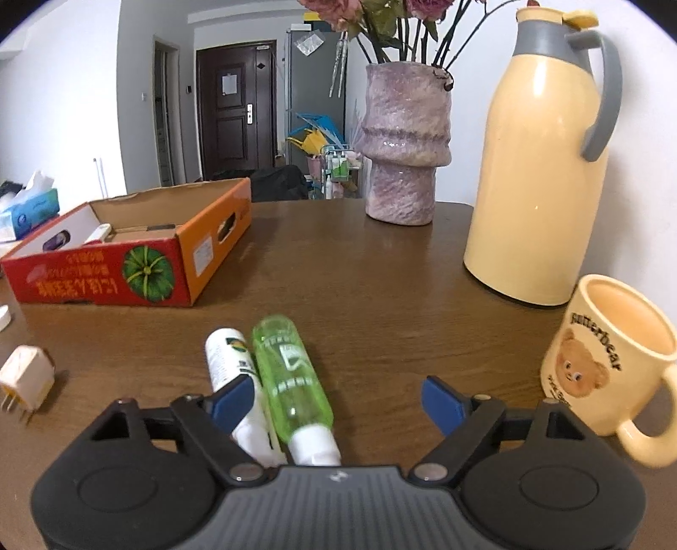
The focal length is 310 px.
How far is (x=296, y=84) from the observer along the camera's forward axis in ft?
7.776

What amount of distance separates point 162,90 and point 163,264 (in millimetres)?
4031

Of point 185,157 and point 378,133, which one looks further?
point 185,157

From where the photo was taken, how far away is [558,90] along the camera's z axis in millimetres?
178

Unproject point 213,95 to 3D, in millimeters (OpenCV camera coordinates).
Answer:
(-1862, -3081, 3593)

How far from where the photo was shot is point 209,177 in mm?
4278

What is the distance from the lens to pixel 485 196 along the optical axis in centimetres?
29.1

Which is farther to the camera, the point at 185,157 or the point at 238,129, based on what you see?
the point at 238,129

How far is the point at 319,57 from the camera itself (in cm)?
222.3

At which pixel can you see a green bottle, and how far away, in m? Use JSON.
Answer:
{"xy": [292, 381], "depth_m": 0.166}

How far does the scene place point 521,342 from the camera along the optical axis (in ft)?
0.789

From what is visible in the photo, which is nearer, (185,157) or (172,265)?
(172,265)

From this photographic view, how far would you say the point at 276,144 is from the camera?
165.17 inches

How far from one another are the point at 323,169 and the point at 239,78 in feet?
10.393

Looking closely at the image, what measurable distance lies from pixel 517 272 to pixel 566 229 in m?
0.070

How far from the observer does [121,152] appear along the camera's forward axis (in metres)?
2.020

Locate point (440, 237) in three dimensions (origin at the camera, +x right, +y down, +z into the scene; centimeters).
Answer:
(14.3, -9.7, 42.7)

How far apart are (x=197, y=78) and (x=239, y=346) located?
503.9 cm

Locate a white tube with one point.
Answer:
(235,368)
